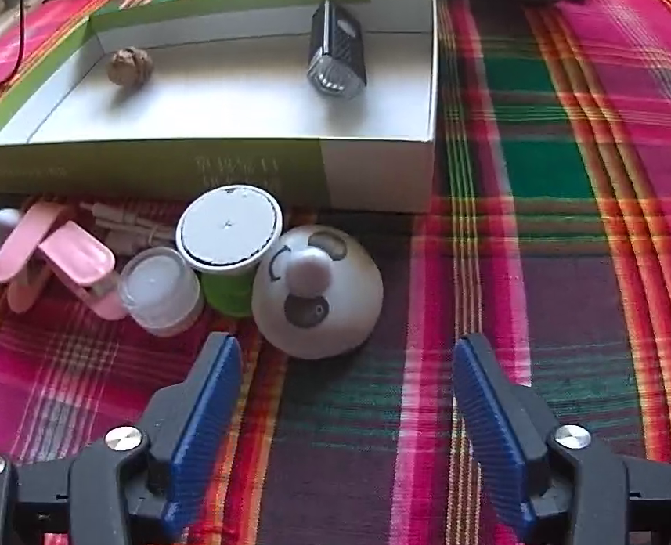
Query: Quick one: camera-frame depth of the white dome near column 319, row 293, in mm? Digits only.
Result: 141
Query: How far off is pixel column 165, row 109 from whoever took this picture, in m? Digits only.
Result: 0.240
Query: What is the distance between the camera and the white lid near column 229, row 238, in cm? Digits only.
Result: 14.2
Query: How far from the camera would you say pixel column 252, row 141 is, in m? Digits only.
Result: 0.163
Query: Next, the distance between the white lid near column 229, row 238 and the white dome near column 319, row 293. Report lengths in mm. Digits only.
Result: 31
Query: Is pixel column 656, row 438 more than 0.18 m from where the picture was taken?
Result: no
